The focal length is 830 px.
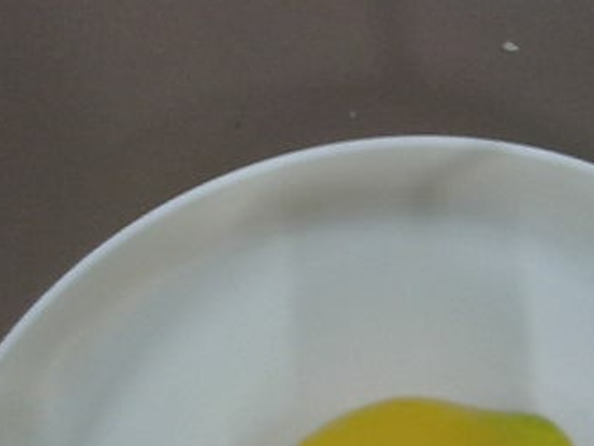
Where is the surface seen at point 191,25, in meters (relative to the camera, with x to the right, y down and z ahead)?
(-0.021, -0.039, 0.162)

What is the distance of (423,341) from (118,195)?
0.216 feet

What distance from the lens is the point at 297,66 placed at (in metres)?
0.163

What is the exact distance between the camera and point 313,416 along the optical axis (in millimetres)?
162

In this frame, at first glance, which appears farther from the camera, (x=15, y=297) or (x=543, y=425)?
(x=15, y=297)

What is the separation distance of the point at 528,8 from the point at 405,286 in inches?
2.40

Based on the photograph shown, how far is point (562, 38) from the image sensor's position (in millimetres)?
162

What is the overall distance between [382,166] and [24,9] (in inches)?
3.02

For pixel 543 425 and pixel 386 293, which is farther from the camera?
pixel 386 293

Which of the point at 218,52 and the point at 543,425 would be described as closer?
the point at 543,425

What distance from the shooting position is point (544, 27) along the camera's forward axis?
162 mm

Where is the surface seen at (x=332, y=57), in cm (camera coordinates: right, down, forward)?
(0.7, -3.3, 16.2)

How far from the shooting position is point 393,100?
0.163 meters

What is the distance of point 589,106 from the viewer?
0.163 m

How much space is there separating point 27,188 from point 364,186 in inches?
2.60

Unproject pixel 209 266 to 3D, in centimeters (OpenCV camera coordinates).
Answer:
(-1.6, 0.8, 15.5)

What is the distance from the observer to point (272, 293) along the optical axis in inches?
6.25

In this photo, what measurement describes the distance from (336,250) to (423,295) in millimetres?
19

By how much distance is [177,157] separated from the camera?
16.4 centimetres

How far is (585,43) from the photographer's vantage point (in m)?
0.162

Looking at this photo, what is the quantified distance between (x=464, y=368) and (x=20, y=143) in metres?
0.097
